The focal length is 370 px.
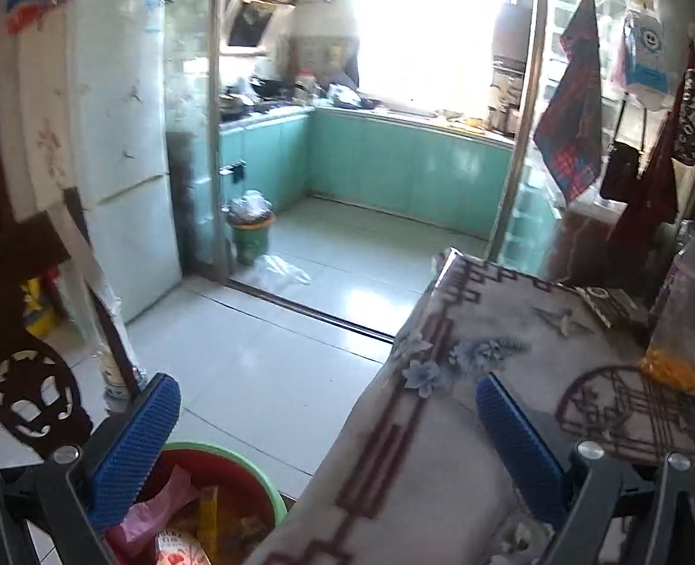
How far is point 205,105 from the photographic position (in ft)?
4.622

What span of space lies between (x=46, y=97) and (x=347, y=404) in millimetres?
1713

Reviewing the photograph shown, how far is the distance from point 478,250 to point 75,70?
254.9cm

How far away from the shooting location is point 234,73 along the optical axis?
7.691ft

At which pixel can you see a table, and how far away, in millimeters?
(392,523), 301 millimeters

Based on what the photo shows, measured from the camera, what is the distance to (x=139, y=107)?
1.209 meters

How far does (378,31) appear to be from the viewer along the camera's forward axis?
261.1 cm

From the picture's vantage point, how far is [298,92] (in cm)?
268.4

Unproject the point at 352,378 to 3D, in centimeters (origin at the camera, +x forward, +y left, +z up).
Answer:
(143.1, -2.2, -38.2)

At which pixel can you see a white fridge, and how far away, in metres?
(119, 137), 1.171 metres

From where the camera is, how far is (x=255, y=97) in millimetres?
2381

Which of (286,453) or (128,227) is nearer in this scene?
(286,453)

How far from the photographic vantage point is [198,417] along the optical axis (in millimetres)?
1178

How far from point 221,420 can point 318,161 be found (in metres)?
2.230

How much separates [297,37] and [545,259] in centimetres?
300.1

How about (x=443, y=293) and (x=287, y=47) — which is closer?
(x=443, y=293)

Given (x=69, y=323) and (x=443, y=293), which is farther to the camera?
(x=69, y=323)

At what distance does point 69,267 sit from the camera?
46.3 centimetres

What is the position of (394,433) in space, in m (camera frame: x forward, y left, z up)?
(0.395, -0.055, -0.174)
